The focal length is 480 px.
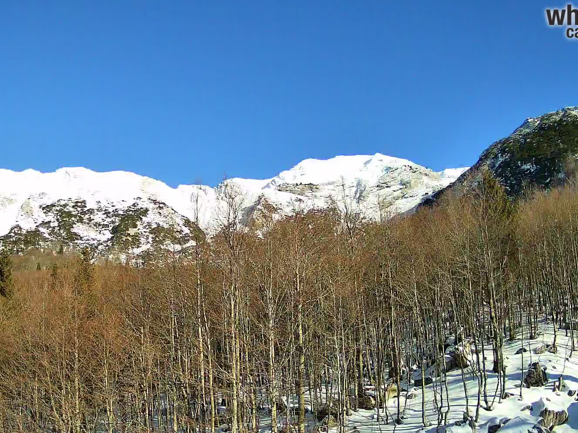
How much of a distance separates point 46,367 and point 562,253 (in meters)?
29.3

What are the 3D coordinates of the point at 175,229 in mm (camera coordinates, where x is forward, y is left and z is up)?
(27106, 6548, -773)

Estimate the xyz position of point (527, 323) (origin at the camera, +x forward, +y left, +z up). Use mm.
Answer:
(32127, -15023, -6786)

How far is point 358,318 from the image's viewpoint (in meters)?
27.3

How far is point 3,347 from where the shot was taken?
25.7 meters

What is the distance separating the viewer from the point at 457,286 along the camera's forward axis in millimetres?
26575

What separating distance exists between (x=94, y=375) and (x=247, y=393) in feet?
26.5

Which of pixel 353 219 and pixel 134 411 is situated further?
pixel 353 219

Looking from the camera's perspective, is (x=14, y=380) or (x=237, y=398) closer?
(x=237, y=398)

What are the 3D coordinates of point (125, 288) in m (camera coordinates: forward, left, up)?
(32.97, 11.57, -5.07)

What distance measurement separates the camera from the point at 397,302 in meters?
30.8

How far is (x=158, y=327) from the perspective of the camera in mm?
26441

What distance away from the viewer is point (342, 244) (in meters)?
30.1

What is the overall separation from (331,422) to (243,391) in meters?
5.14

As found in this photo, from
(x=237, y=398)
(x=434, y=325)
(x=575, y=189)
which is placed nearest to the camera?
(x=237, y=398)

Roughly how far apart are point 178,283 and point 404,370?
1469 cm

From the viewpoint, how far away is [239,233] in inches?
885

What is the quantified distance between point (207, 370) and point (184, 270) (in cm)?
541

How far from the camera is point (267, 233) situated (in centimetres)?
2753

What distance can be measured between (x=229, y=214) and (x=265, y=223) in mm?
8876

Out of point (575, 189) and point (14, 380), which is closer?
point (14, 380)

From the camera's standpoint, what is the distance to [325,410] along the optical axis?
24538 mm

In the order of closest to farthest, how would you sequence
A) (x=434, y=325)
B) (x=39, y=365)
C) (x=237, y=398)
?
(x=237, y=398)
(x=39, y=365)
(x=434, y=325)
